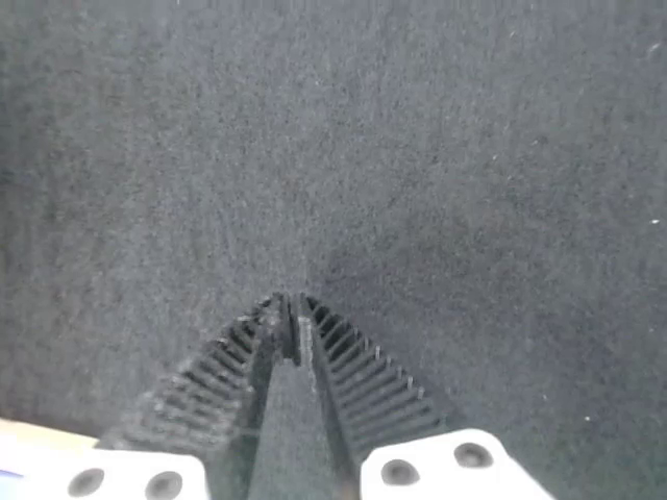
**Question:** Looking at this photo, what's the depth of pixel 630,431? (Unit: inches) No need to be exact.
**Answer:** Roughly 6 inches

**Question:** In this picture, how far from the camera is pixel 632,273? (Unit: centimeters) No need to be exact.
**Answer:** Roughly 14 centimeters

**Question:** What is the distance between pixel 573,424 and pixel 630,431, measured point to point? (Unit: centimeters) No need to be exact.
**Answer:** Roughly 2 centimeters

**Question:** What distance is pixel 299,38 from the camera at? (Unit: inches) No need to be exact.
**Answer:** Roughly 5 inches

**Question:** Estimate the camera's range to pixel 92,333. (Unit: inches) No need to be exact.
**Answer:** Roughly 6 inches

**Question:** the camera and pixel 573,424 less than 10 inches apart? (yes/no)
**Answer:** Yes

